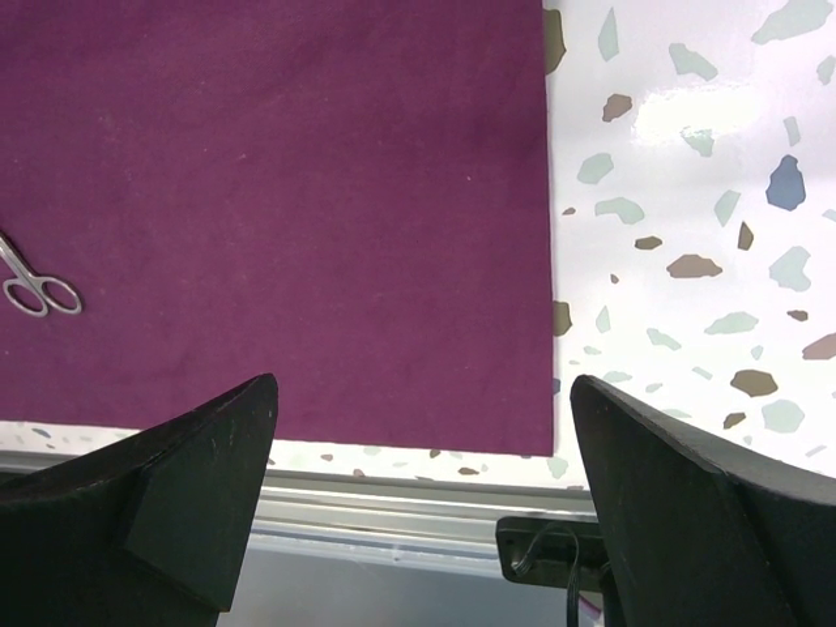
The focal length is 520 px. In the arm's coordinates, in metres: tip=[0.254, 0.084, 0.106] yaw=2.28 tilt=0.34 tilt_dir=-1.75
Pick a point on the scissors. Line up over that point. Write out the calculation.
Scissors: pixel (35, 284)
Going straight down, the gripper lands at: (472, 239)
Gap right in the image ≈ -0.257 m
Gap up in the image ≈ -0.056 m
Image right, in the arm's axes = (cos(yaw), sin(yaw)) = (cos(2.28), sin(2.28)) = (-0.651, 0.759)
Image up, in the arm's axes = (-sin(yaw), cos(yaw)) = (-0.759, -0.651)
Move = gap right × image right + gap up × image up = -0.257 × (-0.651, 0.759) + (-0.056) × (-0.759, -0.651) = (0.210, -0.159) m
Target = tip + move = (0.254, 0.084) + (0.210, -0.159) = (0.464, -0.075) m
Distance to move = √(0.210² + (-0.159)²) = 0.263 m
Lined up to begin with (within 0.02 m)? 0.263 ≥ 0.02, so no
